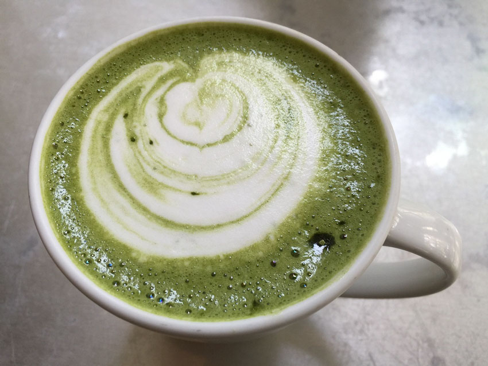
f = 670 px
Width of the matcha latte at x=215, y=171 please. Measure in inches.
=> 4.1in.
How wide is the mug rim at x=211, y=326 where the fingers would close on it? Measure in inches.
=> 3.8in.
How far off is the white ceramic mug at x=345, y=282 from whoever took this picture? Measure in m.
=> 0.174m.
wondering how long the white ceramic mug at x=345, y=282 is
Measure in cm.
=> 12.0cm.
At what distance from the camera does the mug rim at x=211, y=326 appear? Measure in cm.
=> 17.0cm.
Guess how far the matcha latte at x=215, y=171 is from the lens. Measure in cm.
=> 19.7cm.
